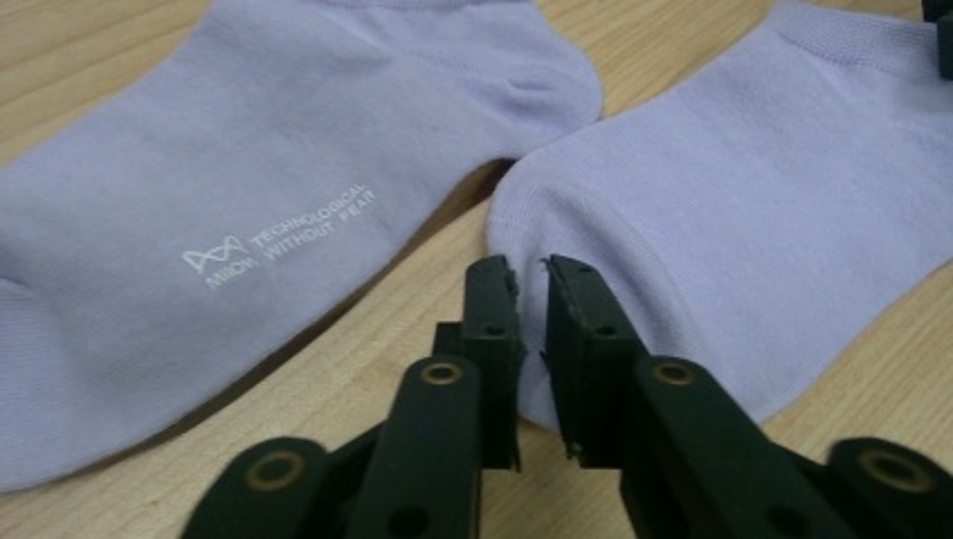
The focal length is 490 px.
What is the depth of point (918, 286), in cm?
12.9
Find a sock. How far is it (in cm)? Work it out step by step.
Location: (749, 198)
Opposite edges: (672, 89), (836, 358)
Apparent size = √((836 - 672)² + (358 - 89)²) = 315 px
True size ≈ 8.4 cm
Depth = focal length · true size / apparent size = 490 · 8.4 / 315 = 13.1 cm
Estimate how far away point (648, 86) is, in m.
0.145
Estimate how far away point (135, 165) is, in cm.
11.4
